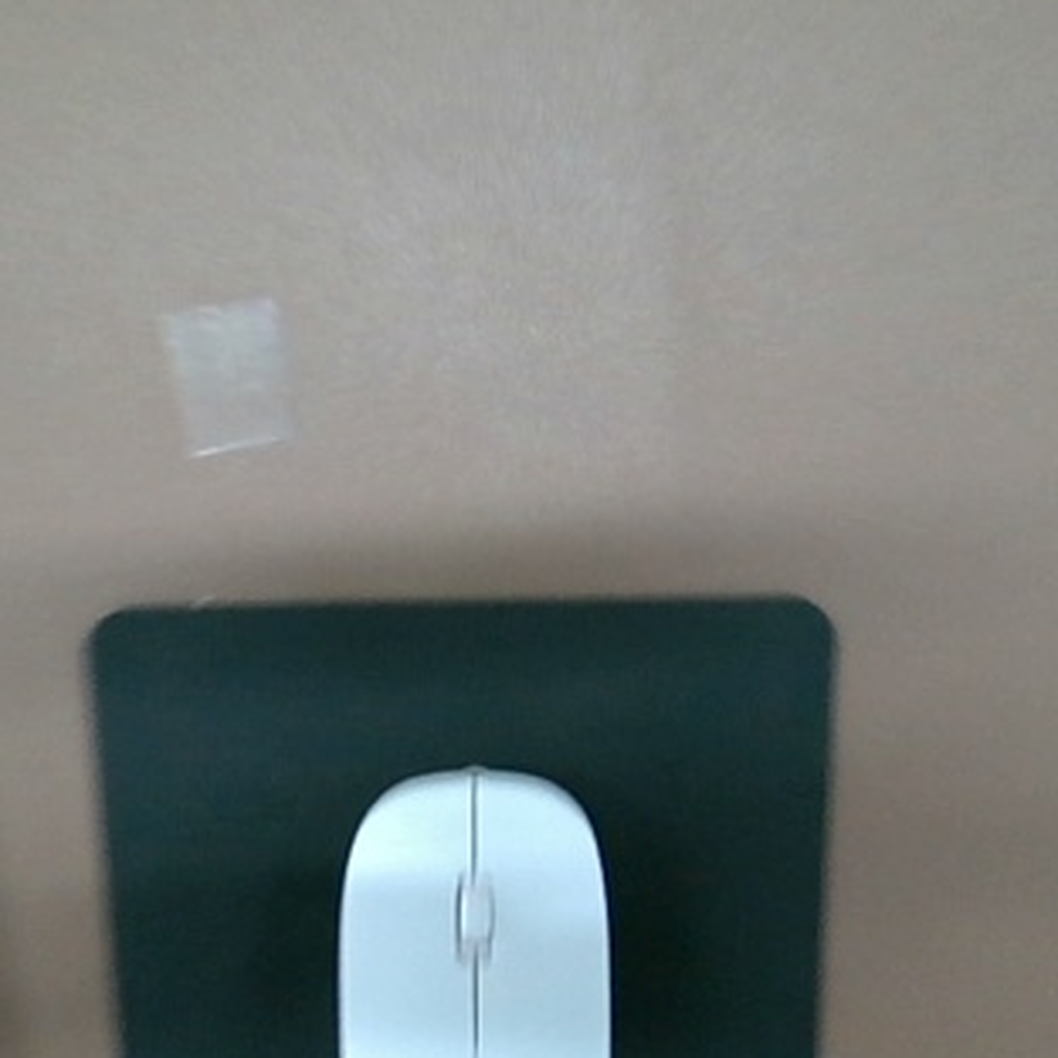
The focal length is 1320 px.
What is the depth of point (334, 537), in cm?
28.6
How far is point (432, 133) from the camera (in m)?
0.268
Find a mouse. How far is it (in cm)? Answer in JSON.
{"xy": [476, 1056], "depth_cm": 29.4}
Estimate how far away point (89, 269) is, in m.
0.275
